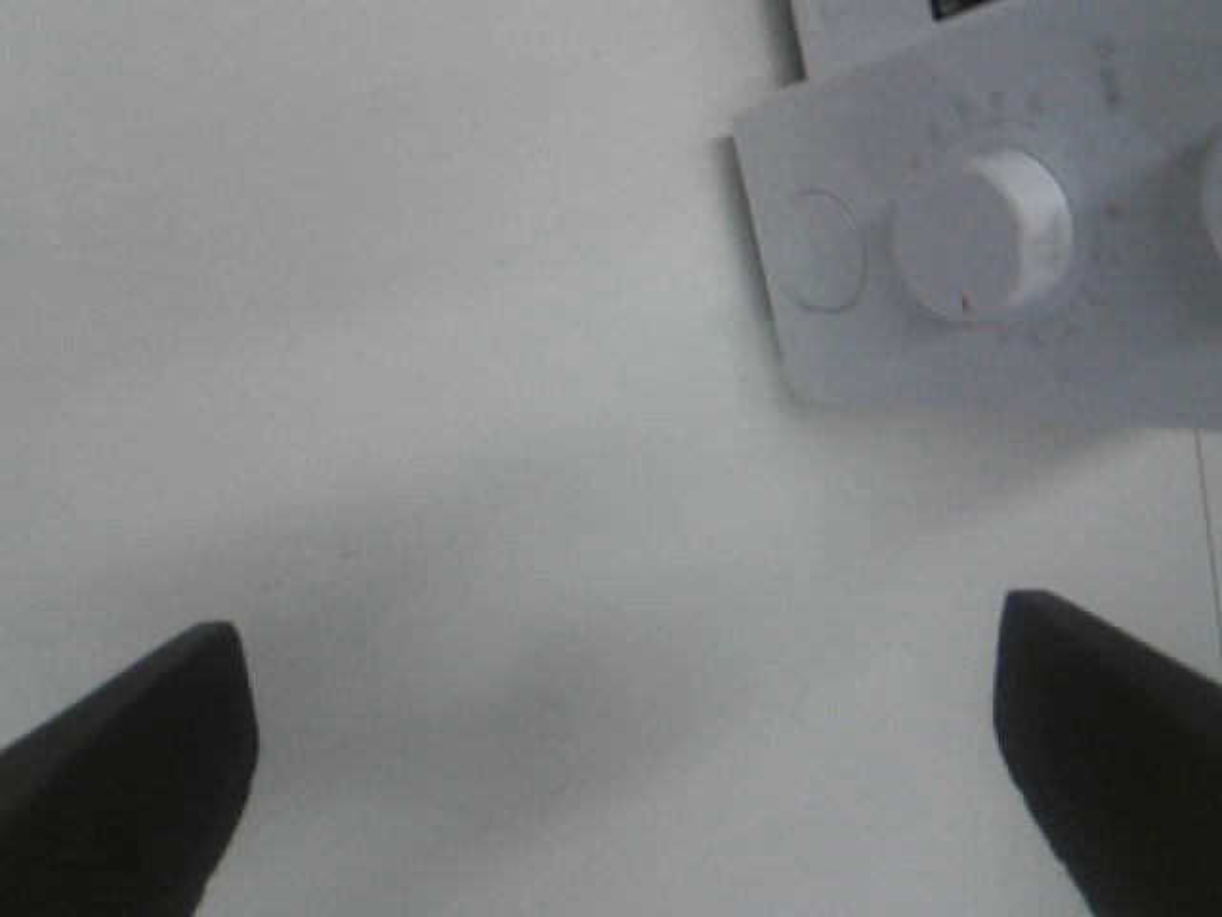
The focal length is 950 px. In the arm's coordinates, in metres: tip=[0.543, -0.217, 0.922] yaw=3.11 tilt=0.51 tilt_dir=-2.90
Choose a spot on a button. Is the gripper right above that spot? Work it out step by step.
Button: at (825, 251)
Spot straight below the gripper: (325, 446)
Offset right in the image ≈ 0.136 m
Offset up in the image ≈ 0.051 m
Image right, in the arm's axes = (cos(yaw), sin(yaw)) = (cos(3.11), sin(3.11)) = (-1.000, 0.032)
Image up, in the arm's axes = (-sin(yaw), cos(yaw)) = (-0.032, -1.000)
Move = offset right · image right + offset up · image up = 0.136 · (-1.000, 0.032) + 0.051 · (-0.032, -1.000) = (-0.138, -0.047) m
Target = tip + move = (0.543, -0.217) + (-0.138, -0.047) = (0.405, -0.264) m
Distance to move = √((-0.138)² + (-0.047)²) = 0.146 m
Lined up (within 0.02 m)? 0.146 ≥ 0.02, so no
